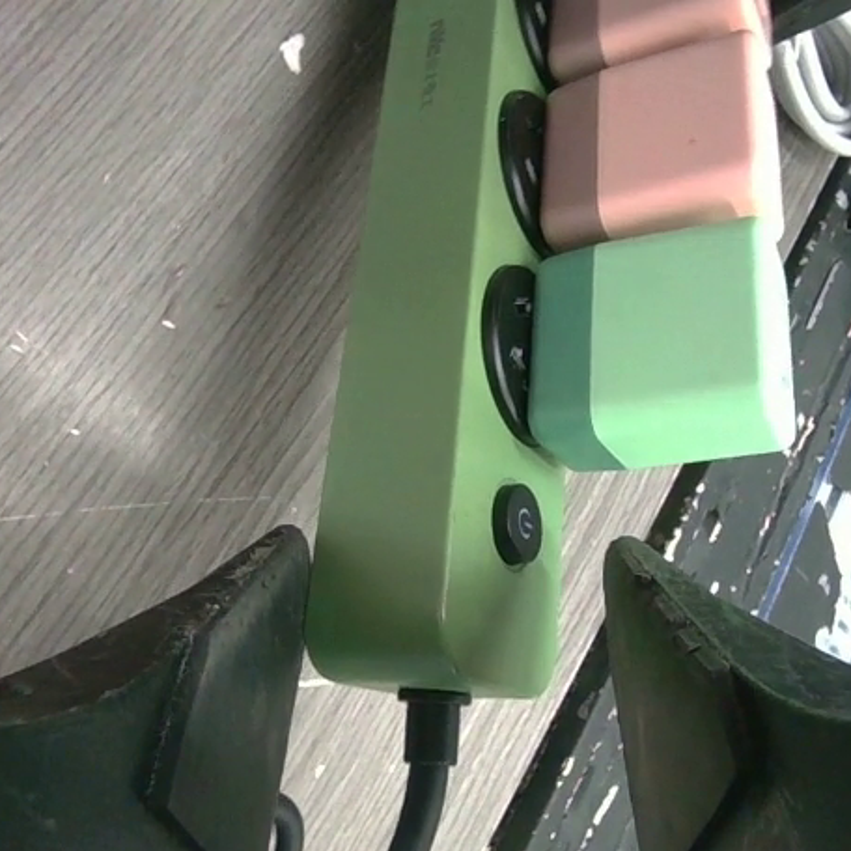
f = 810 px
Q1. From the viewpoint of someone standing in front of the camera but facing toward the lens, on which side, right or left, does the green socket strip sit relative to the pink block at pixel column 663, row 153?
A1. right

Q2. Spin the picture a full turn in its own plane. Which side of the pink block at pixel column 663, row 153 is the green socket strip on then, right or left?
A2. left

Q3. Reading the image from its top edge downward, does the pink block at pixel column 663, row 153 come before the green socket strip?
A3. yes

